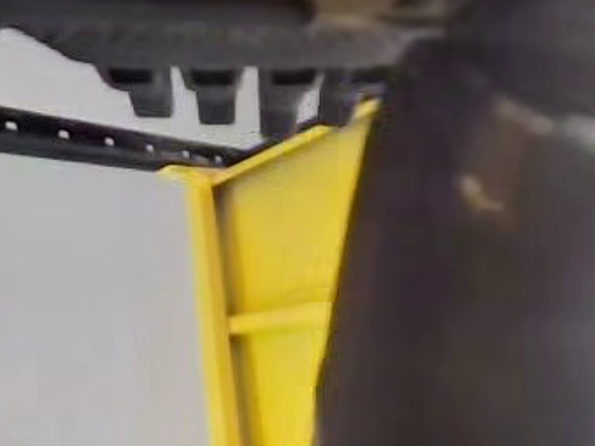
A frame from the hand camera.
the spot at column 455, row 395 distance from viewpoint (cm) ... 5.6
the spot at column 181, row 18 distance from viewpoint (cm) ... 5.2
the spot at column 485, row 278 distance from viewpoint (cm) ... 5.3
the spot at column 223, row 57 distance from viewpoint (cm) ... 6.7
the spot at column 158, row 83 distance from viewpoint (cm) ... 9.3
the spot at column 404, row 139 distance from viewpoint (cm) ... 5.5
